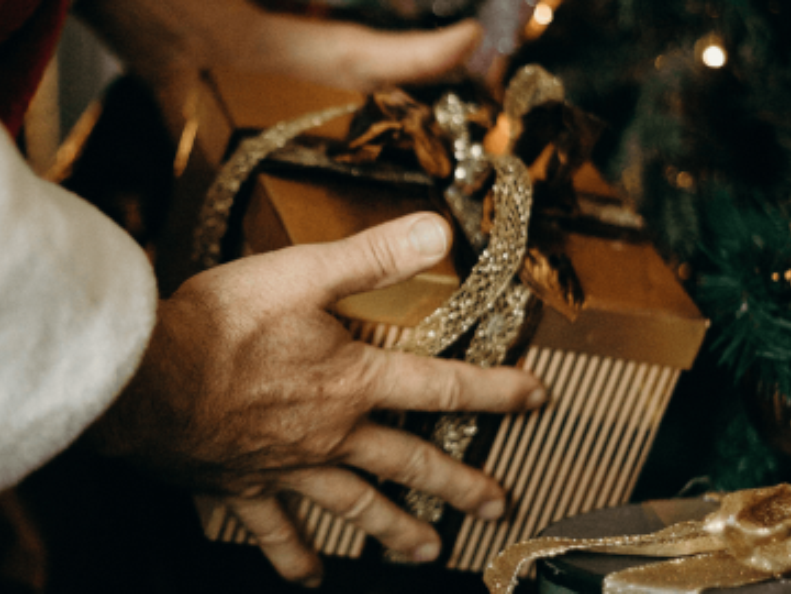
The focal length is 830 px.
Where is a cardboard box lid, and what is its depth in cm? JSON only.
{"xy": [600, 267], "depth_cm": 37.4}
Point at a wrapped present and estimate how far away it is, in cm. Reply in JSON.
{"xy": [559, 342], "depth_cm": 35.8}
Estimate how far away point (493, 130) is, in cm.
40.7
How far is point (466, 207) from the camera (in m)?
0.386
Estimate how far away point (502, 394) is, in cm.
35.2
